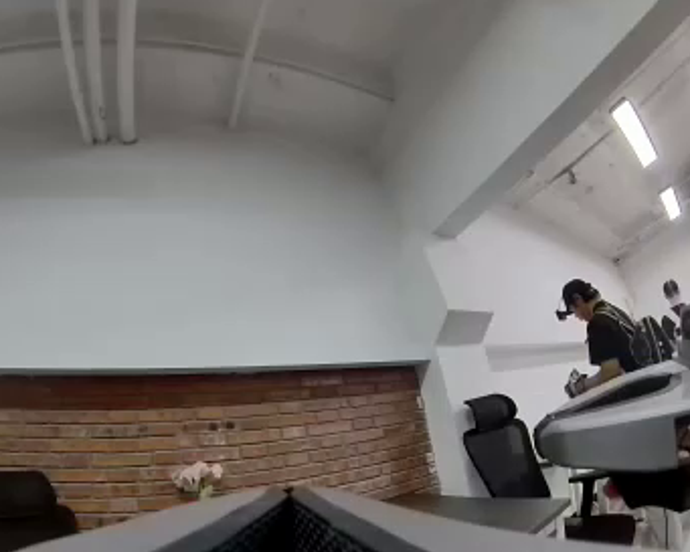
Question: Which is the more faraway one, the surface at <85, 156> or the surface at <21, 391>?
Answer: The surface at <85, 156>

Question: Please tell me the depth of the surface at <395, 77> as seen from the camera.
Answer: 2.22 meters

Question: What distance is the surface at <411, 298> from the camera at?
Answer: 1.80 meters

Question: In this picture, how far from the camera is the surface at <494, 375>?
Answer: 1.96 meters

